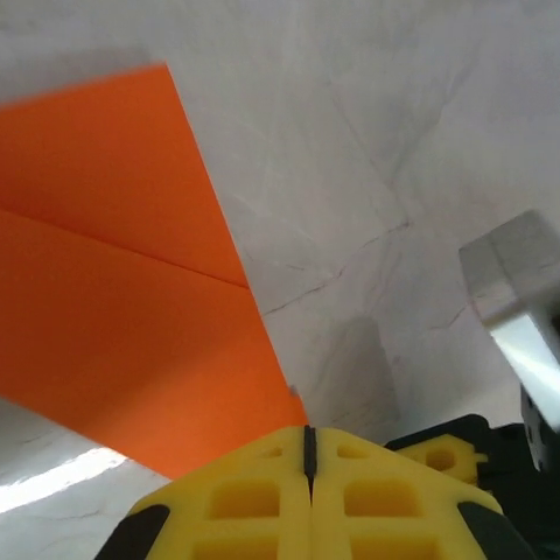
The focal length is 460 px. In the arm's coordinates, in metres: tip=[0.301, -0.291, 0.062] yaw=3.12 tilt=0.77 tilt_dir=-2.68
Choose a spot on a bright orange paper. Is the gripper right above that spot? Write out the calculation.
Bright orange paper: at (97, 302)
Spot straight below the gripper: (206, 395)
Offset right in the picture ≈ -0.027 m
Offset up in the picture ≈ 0.029 m
Picture right, in the arm's axes = (cos(yaw), sin(yaw)) = (cos(3.12), sin(3.12)) = (-1.000, 0.022)
Picture up, in the arm's axes = (-sin(yaw), cos(yaw)) = (-0.022, -1.000)
Move = offset right × picture right + offset up × picture up = -0.027 × (-1.000, 0.022) + 0.029 × (-0.022, -1.000) = (0.026, -0.030) m
New position = tip + move = (0.301, -0.291) + (0.026, -0.030) = (0.327, -0.321) m
Length of the move = √(0.026² + (-0.030)²) = 0.040 m
Lined up (within 0.02 m)? 0.040 ≥ 0.02, so no
